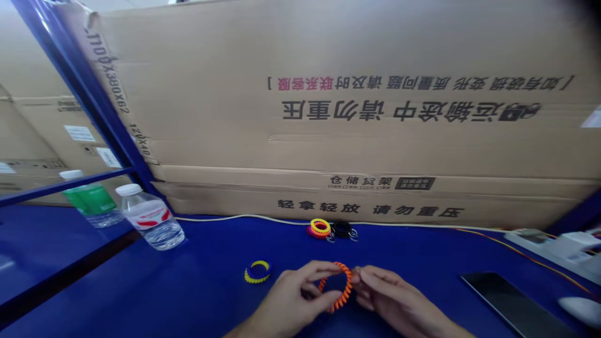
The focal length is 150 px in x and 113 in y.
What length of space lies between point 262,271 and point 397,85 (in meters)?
0.526

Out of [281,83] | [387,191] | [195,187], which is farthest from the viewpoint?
[195,187]

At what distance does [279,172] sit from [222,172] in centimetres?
14.2

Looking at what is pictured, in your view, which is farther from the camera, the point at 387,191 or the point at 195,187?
the point at 195,187

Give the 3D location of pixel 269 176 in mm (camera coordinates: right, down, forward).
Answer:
(-74, 21, 365)

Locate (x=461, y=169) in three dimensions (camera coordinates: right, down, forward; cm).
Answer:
(36.9, -0.1, 33.6)

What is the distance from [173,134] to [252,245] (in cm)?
43.9

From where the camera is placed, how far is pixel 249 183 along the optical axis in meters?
0.386

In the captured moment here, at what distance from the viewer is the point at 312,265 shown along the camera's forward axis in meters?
0.233

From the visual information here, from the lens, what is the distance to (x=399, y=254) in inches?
16.46

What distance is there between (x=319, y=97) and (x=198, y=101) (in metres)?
0.249

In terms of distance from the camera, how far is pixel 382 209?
0.412m

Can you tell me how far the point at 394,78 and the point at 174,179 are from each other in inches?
22.36

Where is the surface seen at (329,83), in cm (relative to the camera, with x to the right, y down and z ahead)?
(5.2, -20.0, 25.7)

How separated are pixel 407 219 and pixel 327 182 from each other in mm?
298

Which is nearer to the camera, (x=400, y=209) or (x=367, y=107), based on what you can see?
(x=367, y=107)

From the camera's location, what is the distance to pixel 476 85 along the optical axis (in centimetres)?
25.0

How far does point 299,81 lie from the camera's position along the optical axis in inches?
10.34

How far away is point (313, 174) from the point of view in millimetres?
349

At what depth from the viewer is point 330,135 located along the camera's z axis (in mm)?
300

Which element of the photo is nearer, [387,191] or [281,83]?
[281,83]

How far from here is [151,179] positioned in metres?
0.423

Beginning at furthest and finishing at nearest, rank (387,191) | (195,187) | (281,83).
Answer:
(195,187) > (387,191) > (281,83)
